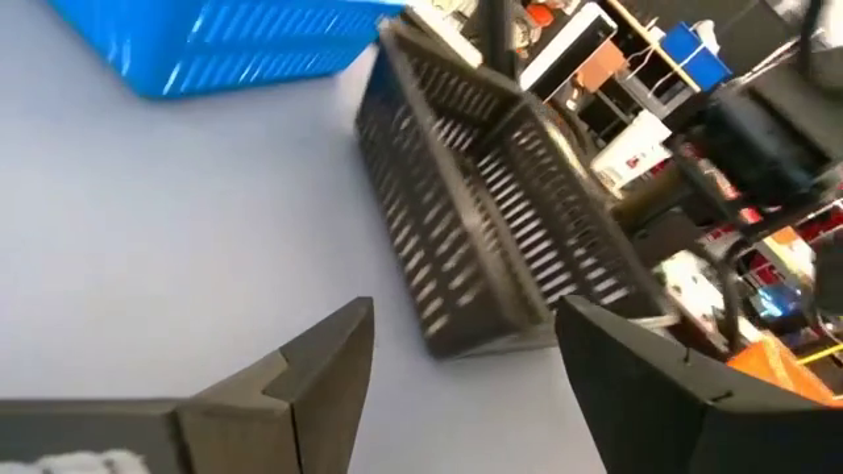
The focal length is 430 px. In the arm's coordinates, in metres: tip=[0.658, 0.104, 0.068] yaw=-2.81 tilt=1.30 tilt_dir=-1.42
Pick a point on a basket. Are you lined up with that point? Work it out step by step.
Basket: pixel (510, 242)
Spot straight below the gripper: (364, 401)
Error right in the image ≈ 0.076 m
Error up in the image ≈ 0.121 m
Image right, in the arm's axes = (cos(yaw), sin(yaw)) = (cos(-2.81), sin(-2.81)) = (-0.946, -0.326)
Image up, in the arm's axes = (-sin(yaw), cos(yaw)) = (0.326, -0.946)
Move = error right × image right + error up × image up = 0.076 × (-0.946, -0.326) + 0.121 × (0.326, -0.946) = (-0.032, -0.139) m
Target = tip + move = (0.658, 0.104) + (-0.032, -0.139) = (0.626, -0.035) m
Length of the move = √((-0.032)² + (-0.139)²) = 0.143 m
Lined up (within 0.02 m)? 0.143 ≥ 0.02, so no
